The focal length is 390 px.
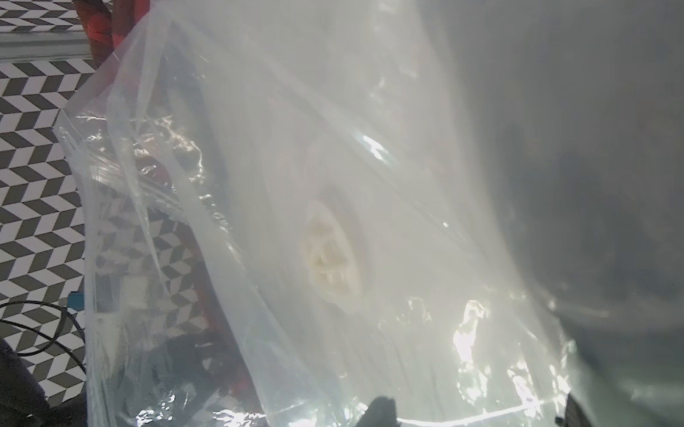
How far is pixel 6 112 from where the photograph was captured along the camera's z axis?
71.6 centimetres

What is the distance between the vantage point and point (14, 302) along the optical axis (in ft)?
2.497

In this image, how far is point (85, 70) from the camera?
2.421 feet

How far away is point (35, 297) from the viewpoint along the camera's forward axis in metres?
0.771

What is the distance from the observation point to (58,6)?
2.101 feet

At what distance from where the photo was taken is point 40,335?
0.769m

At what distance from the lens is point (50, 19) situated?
0.670 meters

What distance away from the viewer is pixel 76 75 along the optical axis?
73.7cm

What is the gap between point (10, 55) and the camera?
0.703 m
